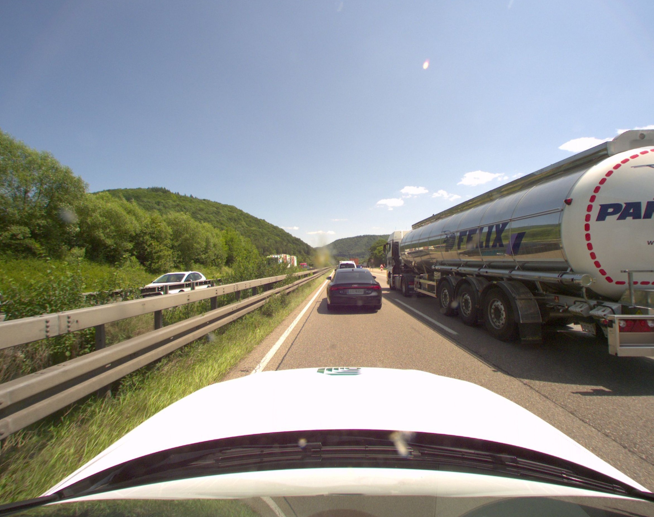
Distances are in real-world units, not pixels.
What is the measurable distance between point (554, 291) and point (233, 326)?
19.5 feet

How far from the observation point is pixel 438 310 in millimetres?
8565

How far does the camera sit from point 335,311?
340 inches

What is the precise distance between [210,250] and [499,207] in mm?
57537

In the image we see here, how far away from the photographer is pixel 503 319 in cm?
514

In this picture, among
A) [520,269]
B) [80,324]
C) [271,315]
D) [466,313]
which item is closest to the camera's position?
[80,324]

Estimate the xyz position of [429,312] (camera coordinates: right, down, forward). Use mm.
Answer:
(3228, 1670, 8356)

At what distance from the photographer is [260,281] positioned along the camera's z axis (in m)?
8.35

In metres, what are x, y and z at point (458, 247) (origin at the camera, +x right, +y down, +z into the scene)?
(3.67, -0.28, 7.41)

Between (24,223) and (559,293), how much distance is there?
122ft

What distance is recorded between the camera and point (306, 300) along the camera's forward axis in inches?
460

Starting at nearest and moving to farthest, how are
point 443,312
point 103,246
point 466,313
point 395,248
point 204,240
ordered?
point 466,313, point 443,312, point 395,248, point 103,246, point 204,240

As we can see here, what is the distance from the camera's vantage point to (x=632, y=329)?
9.61ft

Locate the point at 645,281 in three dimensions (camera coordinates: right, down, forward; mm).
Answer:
(4068, 287, 3321)

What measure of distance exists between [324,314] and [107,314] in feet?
19.3

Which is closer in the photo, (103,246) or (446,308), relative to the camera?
(446,308)

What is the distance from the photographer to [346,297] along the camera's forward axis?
8.27 meters

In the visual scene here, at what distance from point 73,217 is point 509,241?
111ft

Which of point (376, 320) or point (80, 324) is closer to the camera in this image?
point (80, 324)

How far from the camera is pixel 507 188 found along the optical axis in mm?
6176

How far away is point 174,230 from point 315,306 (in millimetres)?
40886

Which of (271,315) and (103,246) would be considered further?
(103,246)

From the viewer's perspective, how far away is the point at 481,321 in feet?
19.4
